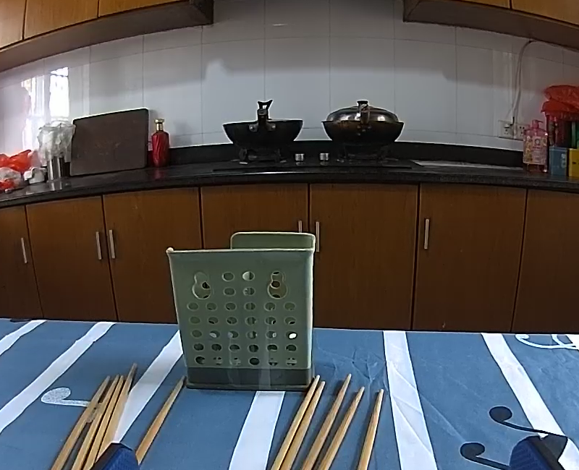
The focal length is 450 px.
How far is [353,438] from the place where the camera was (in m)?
0.343

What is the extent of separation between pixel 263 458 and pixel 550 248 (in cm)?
157.7

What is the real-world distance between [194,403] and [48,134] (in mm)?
2082

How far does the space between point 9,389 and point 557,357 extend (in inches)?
25.97

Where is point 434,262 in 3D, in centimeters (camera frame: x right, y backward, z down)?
(52.4, -156.3, 9.2)

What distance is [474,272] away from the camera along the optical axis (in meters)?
1.557

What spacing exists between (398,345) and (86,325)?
432mm

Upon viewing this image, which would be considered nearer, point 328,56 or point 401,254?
point 401,254

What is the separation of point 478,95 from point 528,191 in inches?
27.96

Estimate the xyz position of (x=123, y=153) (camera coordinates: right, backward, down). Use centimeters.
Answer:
(-80.3, -205.6, -41.7)

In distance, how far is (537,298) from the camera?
1.557m

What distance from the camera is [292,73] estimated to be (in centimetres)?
201.4

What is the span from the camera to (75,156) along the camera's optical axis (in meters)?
2.069

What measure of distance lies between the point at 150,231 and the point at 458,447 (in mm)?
1450

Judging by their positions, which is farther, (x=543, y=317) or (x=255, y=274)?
(x=543, y=317)

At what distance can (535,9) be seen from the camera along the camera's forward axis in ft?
4.996

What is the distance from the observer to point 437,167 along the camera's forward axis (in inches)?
67.34

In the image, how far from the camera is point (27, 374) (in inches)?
17.84

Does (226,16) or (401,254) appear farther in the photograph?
(226,16)

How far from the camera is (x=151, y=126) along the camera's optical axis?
82.59 inches

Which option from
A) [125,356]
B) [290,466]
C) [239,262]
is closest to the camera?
[290,466]

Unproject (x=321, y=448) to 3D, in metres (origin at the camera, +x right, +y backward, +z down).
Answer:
(0.024, -0.326, 0.169)

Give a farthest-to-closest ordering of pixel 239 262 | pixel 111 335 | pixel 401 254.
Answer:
pixel 401 254 > pixel 111 335 > pixel 239 262
